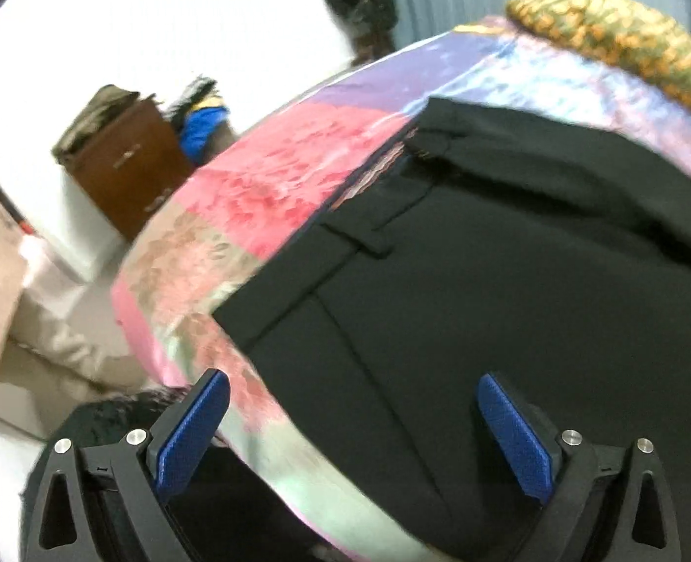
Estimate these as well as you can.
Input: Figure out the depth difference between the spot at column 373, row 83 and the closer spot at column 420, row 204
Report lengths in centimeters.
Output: 20.3
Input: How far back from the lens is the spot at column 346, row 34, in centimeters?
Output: 178.9
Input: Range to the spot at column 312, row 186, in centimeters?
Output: 24.6
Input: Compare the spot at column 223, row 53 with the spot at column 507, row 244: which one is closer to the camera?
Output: spot at column 507, row 244
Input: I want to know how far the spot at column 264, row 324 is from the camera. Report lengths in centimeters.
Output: 15.7
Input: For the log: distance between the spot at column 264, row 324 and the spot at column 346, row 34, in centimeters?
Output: 255.0
